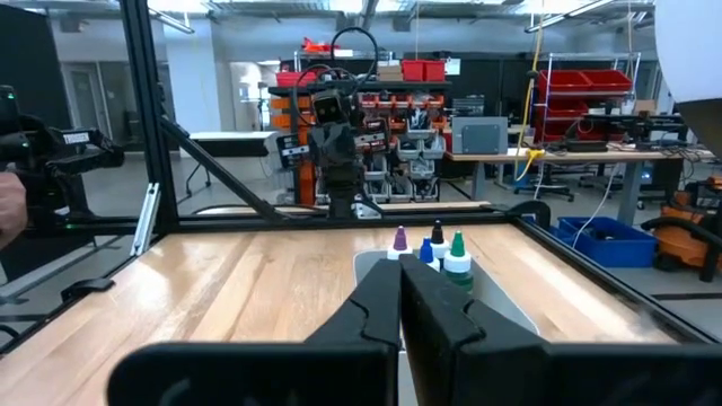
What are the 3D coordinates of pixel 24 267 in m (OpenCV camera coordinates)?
(-2.231, 0.414, 2.377)

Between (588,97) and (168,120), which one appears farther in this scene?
(588,97)

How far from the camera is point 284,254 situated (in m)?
0.64

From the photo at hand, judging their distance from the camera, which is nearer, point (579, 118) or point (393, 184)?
point (393, 184)

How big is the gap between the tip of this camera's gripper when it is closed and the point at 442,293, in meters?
0.03

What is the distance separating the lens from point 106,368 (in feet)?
1.19

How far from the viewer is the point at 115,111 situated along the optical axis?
14.454 ft

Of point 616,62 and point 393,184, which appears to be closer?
point 393,184

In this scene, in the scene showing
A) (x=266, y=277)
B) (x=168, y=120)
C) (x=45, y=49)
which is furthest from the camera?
(x=45, y=49)

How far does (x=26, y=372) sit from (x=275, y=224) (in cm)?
44.4

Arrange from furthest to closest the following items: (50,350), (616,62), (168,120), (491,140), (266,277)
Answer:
(616,62), (491,140), (168,120), (266,277), (50,350)

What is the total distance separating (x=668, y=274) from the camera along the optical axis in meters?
2.31

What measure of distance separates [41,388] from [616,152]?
9.703 ft

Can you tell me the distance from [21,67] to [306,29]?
119.39 inches

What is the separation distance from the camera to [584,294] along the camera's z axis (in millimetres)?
492

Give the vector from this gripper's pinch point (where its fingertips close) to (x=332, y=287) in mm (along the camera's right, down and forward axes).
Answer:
(-54, 99, 413)

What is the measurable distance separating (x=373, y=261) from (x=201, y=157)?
45.8 centimetres

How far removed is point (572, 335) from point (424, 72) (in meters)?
2.07

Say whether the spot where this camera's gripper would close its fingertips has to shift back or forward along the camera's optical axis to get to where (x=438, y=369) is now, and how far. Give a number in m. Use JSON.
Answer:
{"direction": "back", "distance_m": 0.041}

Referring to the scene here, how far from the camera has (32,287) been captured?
2267mm

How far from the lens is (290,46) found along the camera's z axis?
15.210 feet

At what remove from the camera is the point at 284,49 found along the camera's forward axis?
182.69 inches

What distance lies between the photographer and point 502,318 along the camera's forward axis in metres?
0.07

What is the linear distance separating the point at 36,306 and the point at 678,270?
395.7 cm

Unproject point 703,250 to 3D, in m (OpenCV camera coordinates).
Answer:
(2.107, 0.284, 2.232)

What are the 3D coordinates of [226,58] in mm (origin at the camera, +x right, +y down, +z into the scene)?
(-1745, -1877, 4629)

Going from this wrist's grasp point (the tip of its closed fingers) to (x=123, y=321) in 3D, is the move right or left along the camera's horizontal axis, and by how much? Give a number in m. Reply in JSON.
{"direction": "left", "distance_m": 0.302}
